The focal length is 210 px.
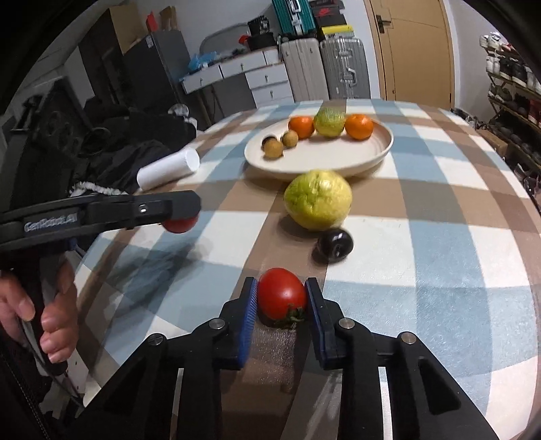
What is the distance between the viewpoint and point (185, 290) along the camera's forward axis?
0.552ft

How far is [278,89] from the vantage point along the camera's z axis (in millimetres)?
1556

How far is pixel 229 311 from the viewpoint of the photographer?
8.7 cm

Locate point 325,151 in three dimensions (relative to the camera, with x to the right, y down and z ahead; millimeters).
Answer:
(64, -117, 273)

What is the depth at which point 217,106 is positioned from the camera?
2099mm

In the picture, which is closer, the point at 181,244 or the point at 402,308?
the point at 402,308

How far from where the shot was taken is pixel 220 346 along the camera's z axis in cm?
6.6

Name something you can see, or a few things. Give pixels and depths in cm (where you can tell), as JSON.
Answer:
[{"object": "cream plate", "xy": [321, 164]}, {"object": "yellow-green guava", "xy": [317, 199], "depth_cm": 14.8}, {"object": "dark plum", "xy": [335, 245], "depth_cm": 14.1}, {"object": "white paper roll", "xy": [168, 169], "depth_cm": 31.9}]

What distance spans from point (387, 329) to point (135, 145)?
833mm

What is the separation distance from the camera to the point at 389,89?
1.817m

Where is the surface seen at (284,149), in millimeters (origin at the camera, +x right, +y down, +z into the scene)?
(7, -129, 300)

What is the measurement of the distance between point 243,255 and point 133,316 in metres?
0.133

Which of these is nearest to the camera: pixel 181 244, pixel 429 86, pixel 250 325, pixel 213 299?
pixel 250 325

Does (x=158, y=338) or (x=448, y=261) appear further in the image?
(x=448, y=261)

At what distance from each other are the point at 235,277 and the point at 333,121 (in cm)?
25.1

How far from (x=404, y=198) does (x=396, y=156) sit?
93mm

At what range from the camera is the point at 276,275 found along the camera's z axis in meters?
0.118

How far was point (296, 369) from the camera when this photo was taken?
0.352 feet
